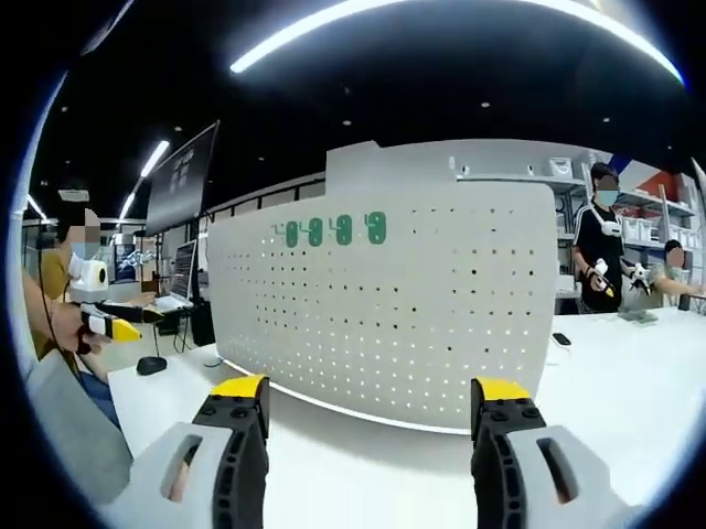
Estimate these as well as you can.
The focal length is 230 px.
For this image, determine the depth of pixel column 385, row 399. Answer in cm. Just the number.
33.0
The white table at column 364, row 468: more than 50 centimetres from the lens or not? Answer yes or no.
no
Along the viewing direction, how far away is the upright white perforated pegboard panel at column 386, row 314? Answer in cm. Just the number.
32.1
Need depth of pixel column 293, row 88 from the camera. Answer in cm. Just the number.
178.2
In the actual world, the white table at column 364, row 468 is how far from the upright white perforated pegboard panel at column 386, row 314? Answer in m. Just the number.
0.225
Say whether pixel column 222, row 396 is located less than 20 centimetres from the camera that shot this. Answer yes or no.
yes
